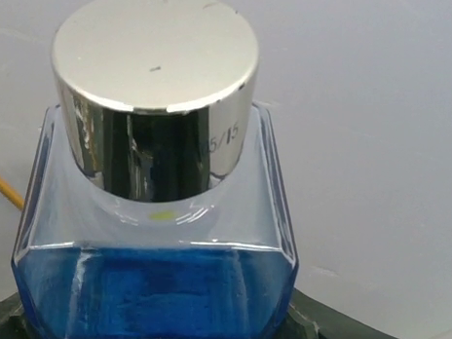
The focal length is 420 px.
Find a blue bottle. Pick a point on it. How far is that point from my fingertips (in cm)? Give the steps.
Where the fingertips would meet: pixel (158, 272), depth ≈ 14.9 cm
Blue bottle: pixel (155, 260), depth ≈ 8.5 cm
Forward = object depth - fingertip depth = 8.5 - 14.9 = -6.4 cm
Right of the fingertips ≈ 0.0 cm
Down from the fingertips ≈ -1.1 cm
Total distance = √(forward² + right² + down²) = √((-6.4)² + 0.0² + (-1.1)²) = 6.5 cm
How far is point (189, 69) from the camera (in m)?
0.068
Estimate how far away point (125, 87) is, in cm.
6.6
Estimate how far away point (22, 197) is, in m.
0.247
